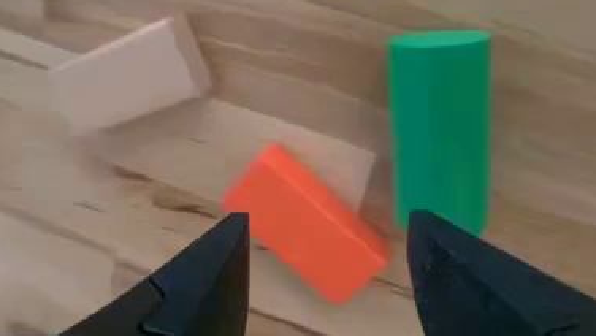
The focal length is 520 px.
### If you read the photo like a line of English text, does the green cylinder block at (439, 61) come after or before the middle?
after

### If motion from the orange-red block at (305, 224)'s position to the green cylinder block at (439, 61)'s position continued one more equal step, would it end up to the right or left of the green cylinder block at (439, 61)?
right

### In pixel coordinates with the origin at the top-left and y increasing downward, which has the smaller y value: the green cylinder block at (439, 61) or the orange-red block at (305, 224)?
the green cylinder block

